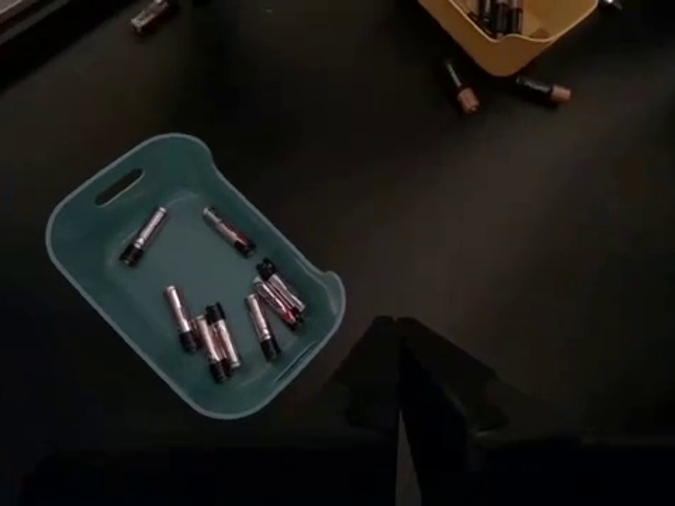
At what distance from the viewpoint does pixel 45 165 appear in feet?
1.033

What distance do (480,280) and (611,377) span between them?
4.93 inches

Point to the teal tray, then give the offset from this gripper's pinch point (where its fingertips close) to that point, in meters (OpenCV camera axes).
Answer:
(99, 253), offset (-0.161, -0.020, 0.177)

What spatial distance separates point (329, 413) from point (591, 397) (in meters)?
0.341

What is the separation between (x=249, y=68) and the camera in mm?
360

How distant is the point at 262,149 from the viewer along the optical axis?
13.49 inches

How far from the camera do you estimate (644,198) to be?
38.8 cm

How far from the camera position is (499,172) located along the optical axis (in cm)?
37.1

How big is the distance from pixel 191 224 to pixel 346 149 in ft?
0.422

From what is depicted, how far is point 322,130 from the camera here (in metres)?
0.355

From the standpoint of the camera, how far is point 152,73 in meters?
0.345

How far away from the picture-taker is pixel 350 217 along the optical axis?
1.112 ft

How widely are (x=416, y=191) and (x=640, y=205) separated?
20.5 cm

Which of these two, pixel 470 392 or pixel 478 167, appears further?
pixel 478 167

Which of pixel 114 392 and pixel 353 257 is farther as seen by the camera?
pixel 353 257

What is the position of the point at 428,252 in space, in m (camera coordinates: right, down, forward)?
(0.068, -0.001, 0.341)

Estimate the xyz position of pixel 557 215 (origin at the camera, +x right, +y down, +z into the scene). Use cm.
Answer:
(18.2, -3.1, 36.9)

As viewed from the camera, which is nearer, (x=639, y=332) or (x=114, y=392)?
(x=114, y=392)
